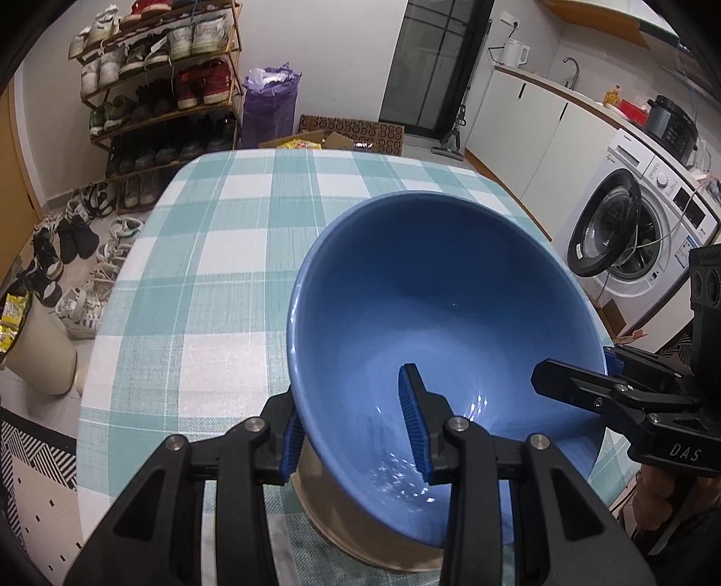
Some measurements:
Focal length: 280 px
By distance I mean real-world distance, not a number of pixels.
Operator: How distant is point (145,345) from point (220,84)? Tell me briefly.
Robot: Close to 96.1 cm.
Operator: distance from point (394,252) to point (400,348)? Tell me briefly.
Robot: 5.7 cm
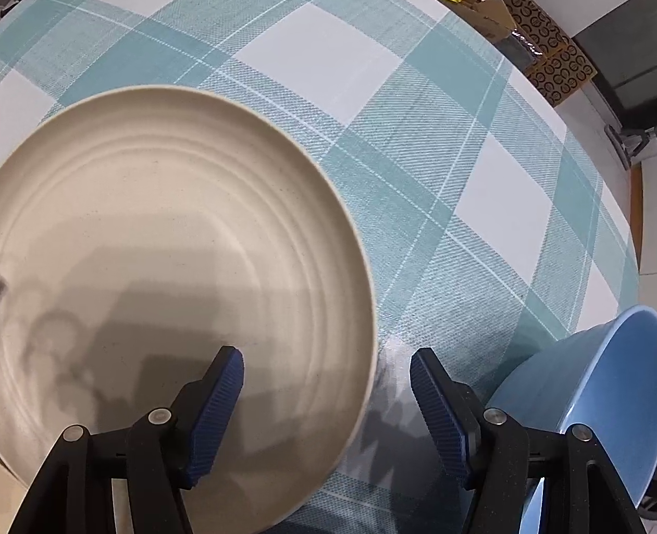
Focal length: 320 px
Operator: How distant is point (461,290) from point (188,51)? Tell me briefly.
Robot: Close to 20.2 cm.
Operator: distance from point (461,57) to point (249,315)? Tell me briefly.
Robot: 23.1 cm
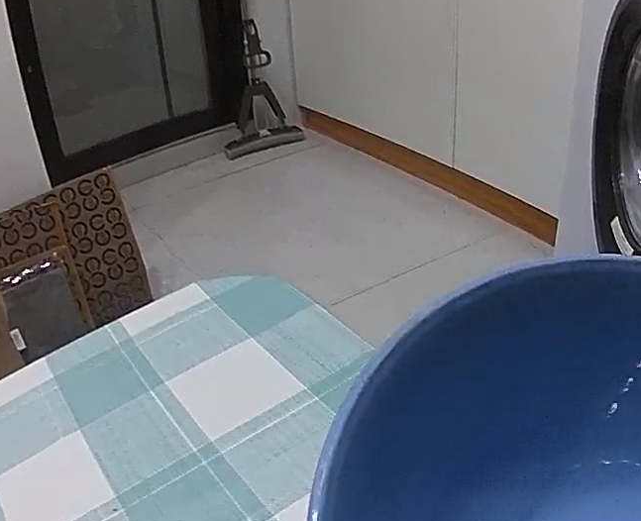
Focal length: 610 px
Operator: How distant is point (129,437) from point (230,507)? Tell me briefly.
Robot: Close to 10.1 cm.
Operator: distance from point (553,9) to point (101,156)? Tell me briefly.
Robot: 137.8 cm
